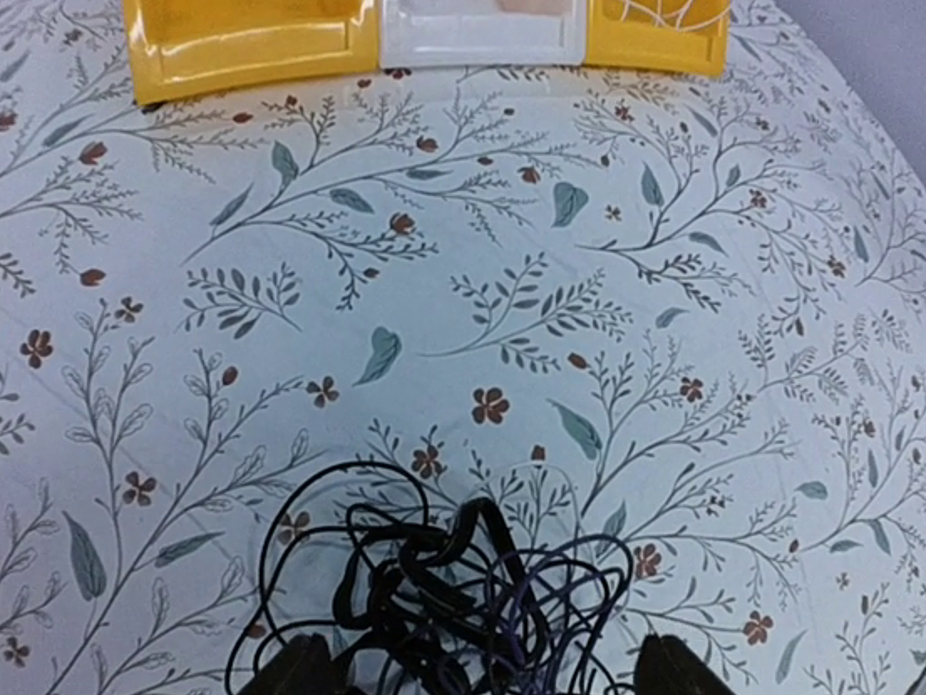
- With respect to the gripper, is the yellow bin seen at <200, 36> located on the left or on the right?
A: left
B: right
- A
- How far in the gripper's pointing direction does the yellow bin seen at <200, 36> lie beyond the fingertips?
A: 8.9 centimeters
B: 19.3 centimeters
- B
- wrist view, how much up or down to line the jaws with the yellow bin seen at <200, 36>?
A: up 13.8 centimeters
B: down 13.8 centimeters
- A
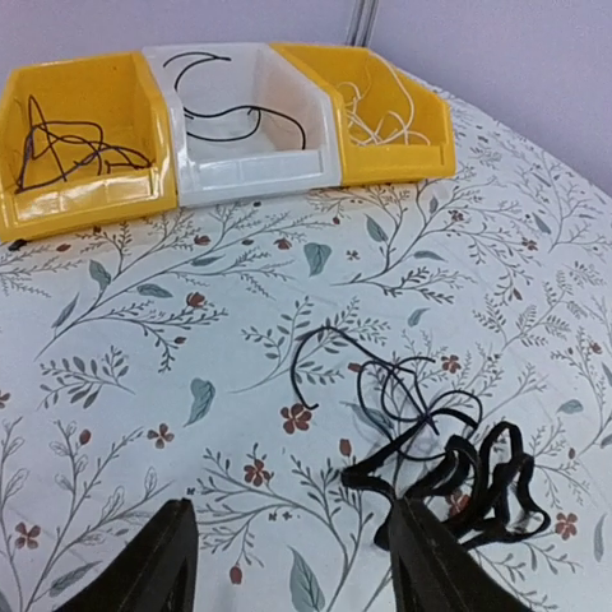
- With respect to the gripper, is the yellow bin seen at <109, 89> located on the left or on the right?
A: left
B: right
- A
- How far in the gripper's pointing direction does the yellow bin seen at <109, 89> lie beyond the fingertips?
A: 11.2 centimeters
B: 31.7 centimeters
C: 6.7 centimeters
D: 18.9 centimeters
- B
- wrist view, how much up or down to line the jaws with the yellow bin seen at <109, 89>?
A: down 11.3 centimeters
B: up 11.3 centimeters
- B
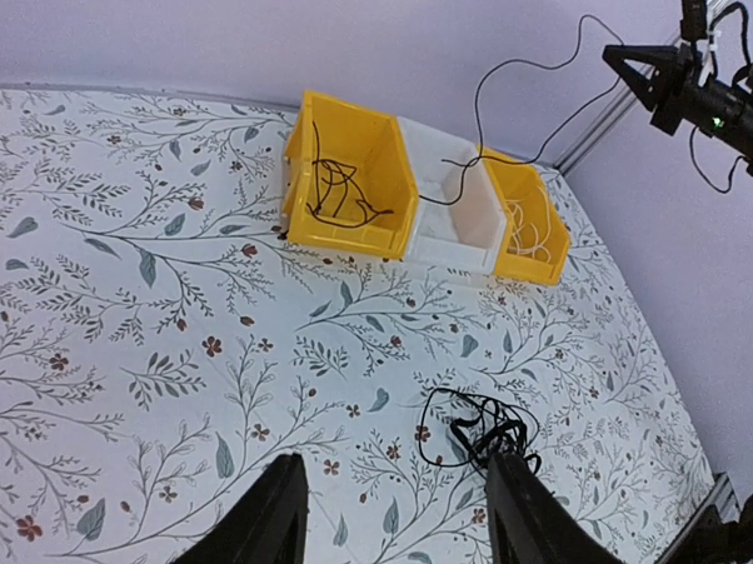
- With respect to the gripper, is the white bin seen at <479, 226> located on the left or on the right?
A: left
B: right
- B
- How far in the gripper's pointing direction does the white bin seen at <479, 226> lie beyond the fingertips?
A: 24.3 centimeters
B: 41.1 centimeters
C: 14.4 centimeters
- B
